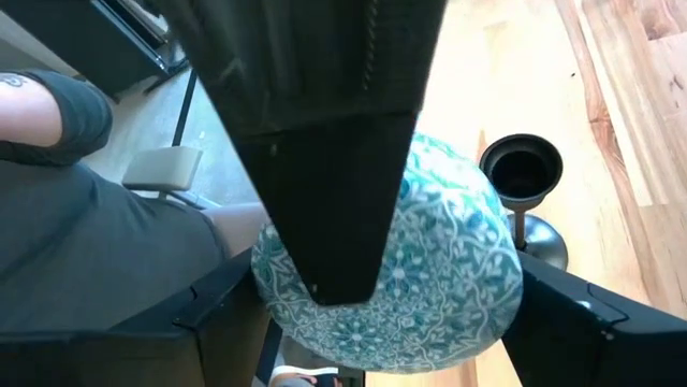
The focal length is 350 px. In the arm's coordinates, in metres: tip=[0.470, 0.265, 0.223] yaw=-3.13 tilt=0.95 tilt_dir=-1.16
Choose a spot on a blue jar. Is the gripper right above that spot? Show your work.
Blue jar: pixel (456, 232)
Going straight down, the gripper lands at: (490, 327)
Gap right in the image ≈ 0.028 m, ignoring height (the point only appears left of the landing spot because of the viewpoint)
Gap up in the image ≈ -0.008 m, ignoring height (the point only appears above the landing spot because of the viewpoint)
Image right, in the arm's axes = (cos(yaw), sin(yaw)) = (cos(-3.13), sin(-3.13)) = (-1.000, -0.012)
Image up, in the arm's axes = (-sin(yaw), cos(yaw)) = (0.012, -1.000)
Move = gap right × image right + gap up × image up = 0.028 × (-1.000, -0.012) + (-0.008) × (0.012, -1.000) = (-0.028, 0.008) m
New position = tip + move = (0.470, 0.265) + (-0.028, 0.008) = (0.442, 0.273) m
Length of the move = √((-0.028)² + 0.008²) = 0.029 m
Lined up (within 0.02 m)? 0.029 ≥ 0.02, so no
